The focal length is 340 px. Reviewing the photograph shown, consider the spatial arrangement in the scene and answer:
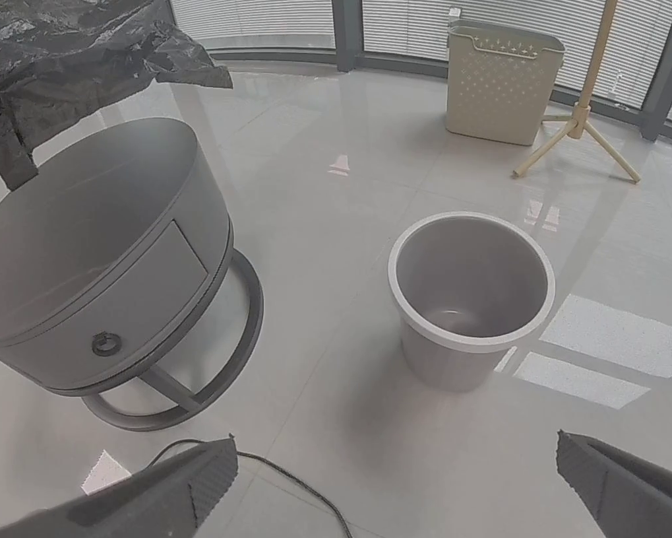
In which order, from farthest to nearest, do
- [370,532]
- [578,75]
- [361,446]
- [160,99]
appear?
[160,99]
[578,75]
[361,446]
[370,532]

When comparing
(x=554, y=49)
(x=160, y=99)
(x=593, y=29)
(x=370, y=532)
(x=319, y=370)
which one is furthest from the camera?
(x=160, y=99)

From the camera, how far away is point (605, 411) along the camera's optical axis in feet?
1.55

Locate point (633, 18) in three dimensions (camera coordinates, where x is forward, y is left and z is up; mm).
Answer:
(848, -1140, 1028)

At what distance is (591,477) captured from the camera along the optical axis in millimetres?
63

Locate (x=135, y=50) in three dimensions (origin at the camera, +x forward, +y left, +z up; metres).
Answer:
(0.267, 0.193, 0.199)

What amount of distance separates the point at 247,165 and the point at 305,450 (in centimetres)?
90.5

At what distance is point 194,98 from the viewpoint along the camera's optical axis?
64.72 inches

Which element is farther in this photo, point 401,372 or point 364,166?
point 364,166

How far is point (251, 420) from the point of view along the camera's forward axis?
58.3cm

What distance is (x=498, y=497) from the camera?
17.05 inches

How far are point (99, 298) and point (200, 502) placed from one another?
1.236ft

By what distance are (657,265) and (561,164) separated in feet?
1.53

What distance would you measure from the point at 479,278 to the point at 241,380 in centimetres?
48.4

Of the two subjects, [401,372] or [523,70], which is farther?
[523,70]

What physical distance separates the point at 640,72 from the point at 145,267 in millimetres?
1813

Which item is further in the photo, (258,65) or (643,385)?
(258,65)

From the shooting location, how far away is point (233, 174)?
3.608ft

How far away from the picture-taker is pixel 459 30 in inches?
38.44

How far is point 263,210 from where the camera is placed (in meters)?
0.95

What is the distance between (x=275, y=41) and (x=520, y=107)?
1.53 meters

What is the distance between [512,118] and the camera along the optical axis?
38.37 inches

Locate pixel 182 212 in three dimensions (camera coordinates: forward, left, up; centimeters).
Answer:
(44.1, 20.6, 7.4)
